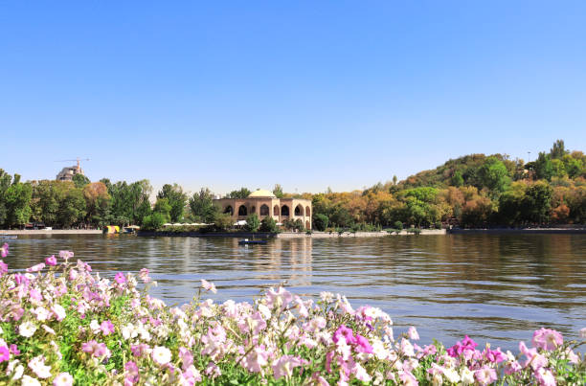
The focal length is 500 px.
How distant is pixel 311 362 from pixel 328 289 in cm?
1469

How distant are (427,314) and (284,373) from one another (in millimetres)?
11216

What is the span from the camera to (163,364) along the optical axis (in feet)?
10.5

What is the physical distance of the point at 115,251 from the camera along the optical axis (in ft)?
131

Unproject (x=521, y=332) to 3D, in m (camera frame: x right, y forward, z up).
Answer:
(5.08, 11.09, -3.11)

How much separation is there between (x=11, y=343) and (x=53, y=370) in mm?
943

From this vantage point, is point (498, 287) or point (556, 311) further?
point (498, 287)

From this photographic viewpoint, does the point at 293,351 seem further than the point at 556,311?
No

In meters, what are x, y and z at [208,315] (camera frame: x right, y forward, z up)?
(-0.77, 4.52, -1.11)

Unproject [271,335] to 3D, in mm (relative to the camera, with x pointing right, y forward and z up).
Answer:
(-185, 4289, -1227)

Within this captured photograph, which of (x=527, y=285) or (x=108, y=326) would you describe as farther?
(x=527, y=285)

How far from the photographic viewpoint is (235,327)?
4.78 meters

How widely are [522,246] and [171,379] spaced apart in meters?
48.4

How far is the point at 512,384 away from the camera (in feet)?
12.4

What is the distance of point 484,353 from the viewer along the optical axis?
172 inches

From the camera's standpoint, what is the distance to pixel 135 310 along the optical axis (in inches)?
232

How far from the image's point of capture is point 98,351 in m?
3.65

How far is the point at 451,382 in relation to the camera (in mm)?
3789

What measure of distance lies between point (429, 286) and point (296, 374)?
16569 mm

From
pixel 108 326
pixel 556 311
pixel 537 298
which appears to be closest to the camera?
pixel 108 326

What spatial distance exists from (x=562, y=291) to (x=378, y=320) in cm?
1482

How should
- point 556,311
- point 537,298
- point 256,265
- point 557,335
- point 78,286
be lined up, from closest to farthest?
1. point 557,335
2. point 78,286
3. point 556,311
4. point 537,298
5. point 256,265

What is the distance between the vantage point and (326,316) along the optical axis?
546 cm
